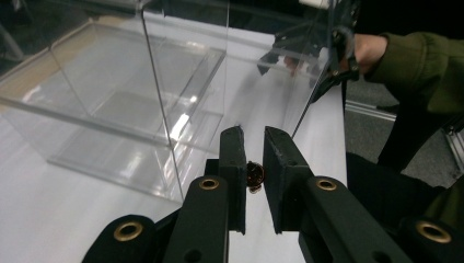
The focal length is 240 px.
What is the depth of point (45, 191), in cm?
27.6
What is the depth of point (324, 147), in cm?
34.4
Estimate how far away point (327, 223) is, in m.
0.06
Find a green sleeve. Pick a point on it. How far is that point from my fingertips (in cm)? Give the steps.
Where the fingertips would meet: pixel (252, 147), depth ≈ 11.4 cm
Green sleeve: pixel (419, 69), depth ≈ 32.9 cm
Ahead = object depth − fingertip depth = 32.9 − 11.4 = 21.5 cm
Right of the fingertips ≈ 25.2 cm
Down from the fingertips ≈ -9.4 cm
Total distance = √(ahead² + right² + down²) = √(21.5² + 25.2² + (-9.4)²) = 34.4 cm
